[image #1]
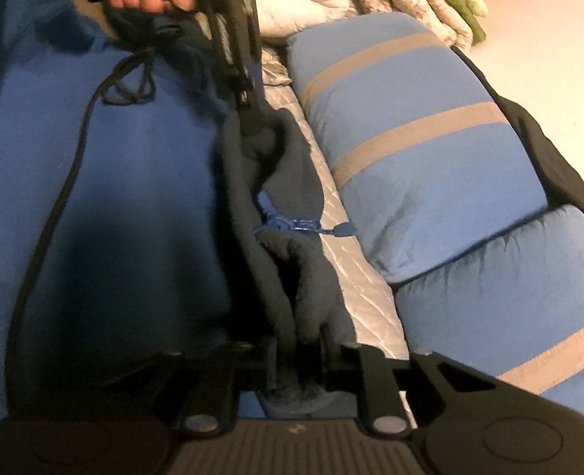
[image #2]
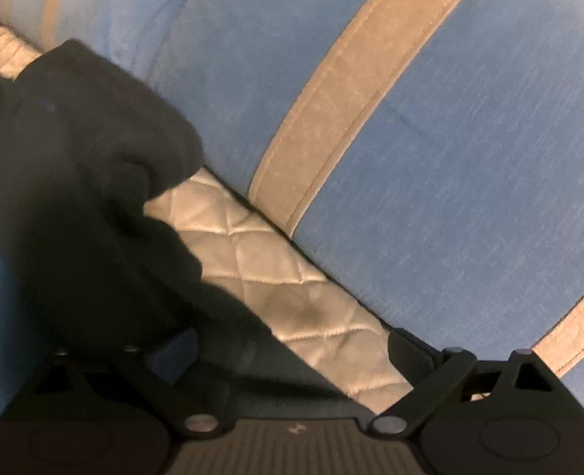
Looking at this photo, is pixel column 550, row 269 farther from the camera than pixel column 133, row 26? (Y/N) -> N
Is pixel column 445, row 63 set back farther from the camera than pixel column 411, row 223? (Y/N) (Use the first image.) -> Y
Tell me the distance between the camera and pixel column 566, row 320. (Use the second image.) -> Looking through the camera, pixel column 566, row 320 is about 13.6 centimeters away.
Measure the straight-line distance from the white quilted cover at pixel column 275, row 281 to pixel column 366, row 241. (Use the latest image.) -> The actual distance between the white quilted cover at pixel column 275, row 281 and pixel column 366, row 241 is close to 5.9 centimeters.
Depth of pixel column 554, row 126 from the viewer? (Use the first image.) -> From the lens, pixel column 554, row 126 is about 59.9 centimeters away.
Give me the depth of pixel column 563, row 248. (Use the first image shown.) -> Along the camera's viewing axis, pixel column 563, row 248 is 30.6 centimeters out.
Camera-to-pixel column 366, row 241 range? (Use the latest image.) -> The distance from the camera to pixel column 366, row 241 comes out to 18.3 centimeters.
